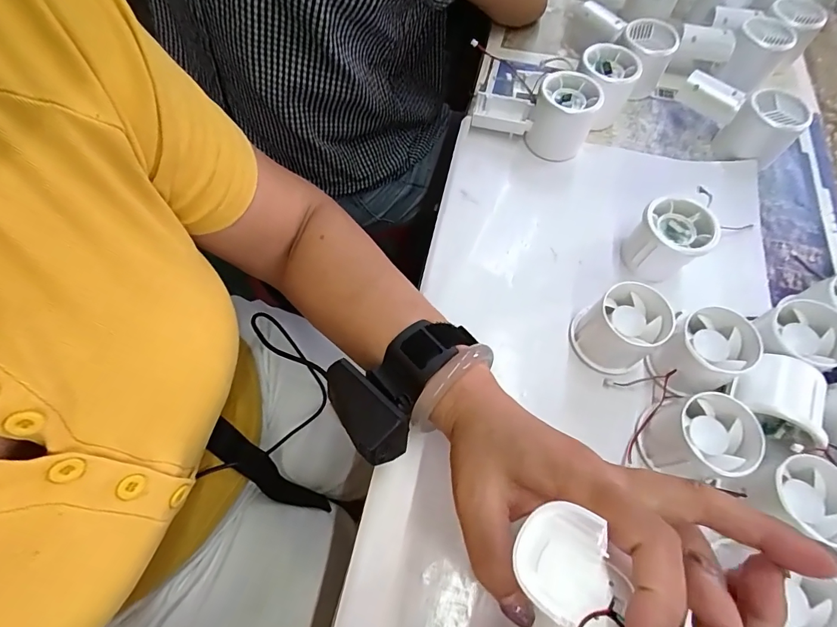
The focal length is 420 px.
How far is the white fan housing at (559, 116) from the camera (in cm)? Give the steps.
Opposite edges: (578, 72), (550, 161)
Physical span ≈ 9.0 cm
Span in the image = √((578 - 550)² + (161 - 72)²) = 93 px
Depth = focal length × physical span / span in the image = 420 × 9.0 / 93 = 40.6 cm
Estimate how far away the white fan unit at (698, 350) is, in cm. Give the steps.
Opposite edges: (739, 313), (676, 392)
Physical span ≈ 7.4 cm
Span in the image = √((739 - 676)² + (392 - 313)²) = 101 px
Depth = focal length × physical span / span in the image = 420 × 7.4 / 101 = 30.8 cm
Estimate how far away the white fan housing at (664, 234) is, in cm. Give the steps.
Opposite edges: (623, 264), (708, 208)
Physical span ≈ 8.5 cm
Span in the image = √((708 - 623)² + (264 - 208)²) = 102 px
Depth = focal length × physical span / span in the image = 420 × 8.5 / 102 = 35.0 cm
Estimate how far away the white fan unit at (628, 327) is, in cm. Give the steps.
Opposite edges: (581, 359), (661, 294)
Physical span ≈ 7.8 cm
Span in the image = √((661 - 581)² + (359 - 294)²) = 103 px
Depth = focal length × physical span / span in the image = 420 × 7.8 / 103 = 31.8 cm
